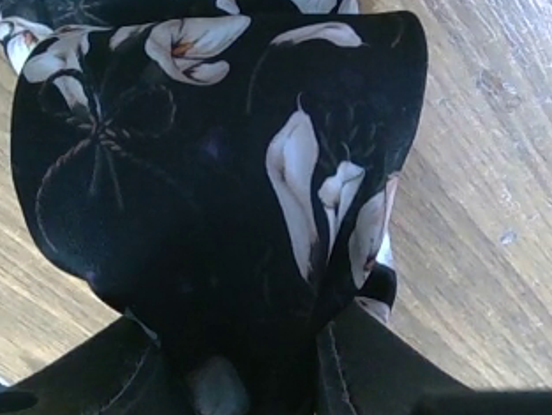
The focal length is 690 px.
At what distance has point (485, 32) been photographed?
5.03 inches

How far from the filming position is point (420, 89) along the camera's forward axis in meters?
0.101

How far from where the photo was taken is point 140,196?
0.092 m

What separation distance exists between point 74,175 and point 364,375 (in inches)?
1.79

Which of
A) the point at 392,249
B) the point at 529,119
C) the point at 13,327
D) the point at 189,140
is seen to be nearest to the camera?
the point at 189,140

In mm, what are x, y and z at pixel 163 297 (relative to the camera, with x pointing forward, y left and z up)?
(96, 16, -12)

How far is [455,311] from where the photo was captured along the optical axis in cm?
17.5

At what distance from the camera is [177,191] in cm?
9.1

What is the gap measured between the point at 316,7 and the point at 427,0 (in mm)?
21

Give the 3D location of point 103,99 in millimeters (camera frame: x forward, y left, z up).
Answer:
(93, 23, 14)

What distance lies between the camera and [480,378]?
0.626 feet

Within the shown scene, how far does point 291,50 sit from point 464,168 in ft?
0.221

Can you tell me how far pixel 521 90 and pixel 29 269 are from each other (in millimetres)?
123

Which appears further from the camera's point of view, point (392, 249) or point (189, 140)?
point (392, 249)

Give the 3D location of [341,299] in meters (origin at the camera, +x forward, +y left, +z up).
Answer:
(0.106, -0.010, -0.014)

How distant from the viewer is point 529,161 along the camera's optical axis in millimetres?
145

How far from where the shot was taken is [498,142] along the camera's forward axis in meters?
0.143

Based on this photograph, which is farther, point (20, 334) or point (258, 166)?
point (20, 334)

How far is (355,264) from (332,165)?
0.018 m

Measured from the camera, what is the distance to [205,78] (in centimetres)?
9.2

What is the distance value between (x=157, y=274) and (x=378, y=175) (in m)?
0.034

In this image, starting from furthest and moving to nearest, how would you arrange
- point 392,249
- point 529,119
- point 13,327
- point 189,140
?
point 13,327 > point 392,249 > point 529,119 > point 189,140

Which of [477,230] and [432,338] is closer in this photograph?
[477,230]
